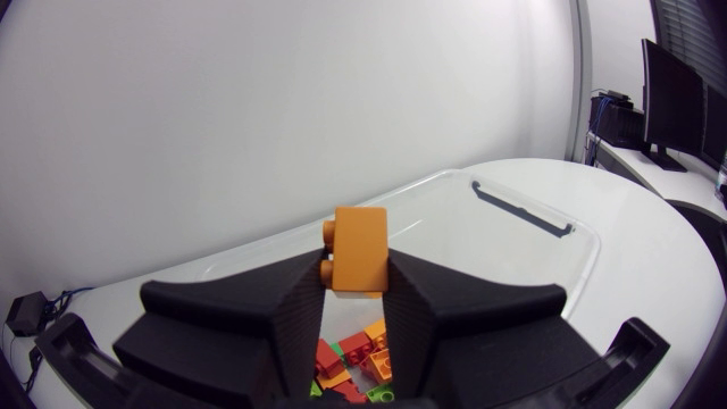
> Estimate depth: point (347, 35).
436 millimeters, roughly.
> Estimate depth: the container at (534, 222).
198 millimeters, roughly.
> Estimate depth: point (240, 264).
178 millimeters, roughly.
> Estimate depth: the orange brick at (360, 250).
94 millimeters, roughly.
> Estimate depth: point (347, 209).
102 millimeters, roughly.
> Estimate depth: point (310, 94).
453 millimeters, roughly.
